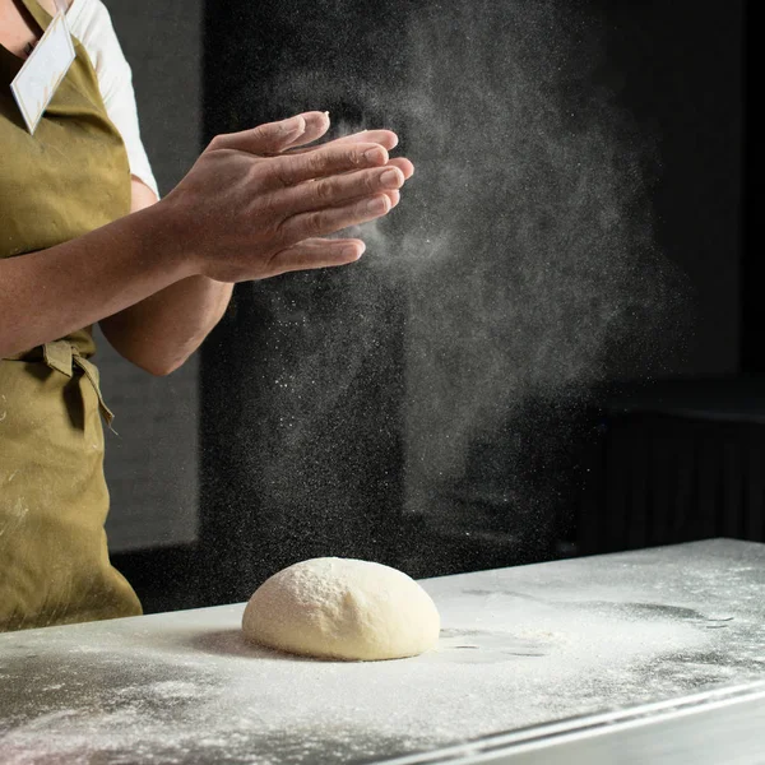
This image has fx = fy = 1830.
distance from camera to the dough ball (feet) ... 5
